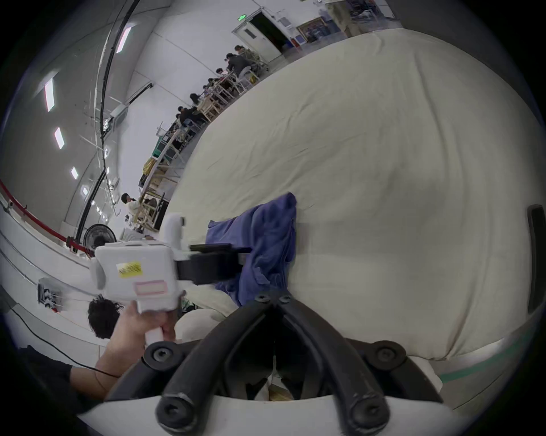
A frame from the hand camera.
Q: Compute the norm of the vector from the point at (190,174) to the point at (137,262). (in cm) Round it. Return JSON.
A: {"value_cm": 99}
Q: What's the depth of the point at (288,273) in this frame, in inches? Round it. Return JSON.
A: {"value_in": 10}
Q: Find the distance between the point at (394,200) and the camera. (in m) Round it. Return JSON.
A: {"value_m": 0.18}
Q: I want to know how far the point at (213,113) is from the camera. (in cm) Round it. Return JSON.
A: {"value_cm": 466}
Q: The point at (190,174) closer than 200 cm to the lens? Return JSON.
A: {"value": true}
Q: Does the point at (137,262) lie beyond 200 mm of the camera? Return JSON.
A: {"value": false}
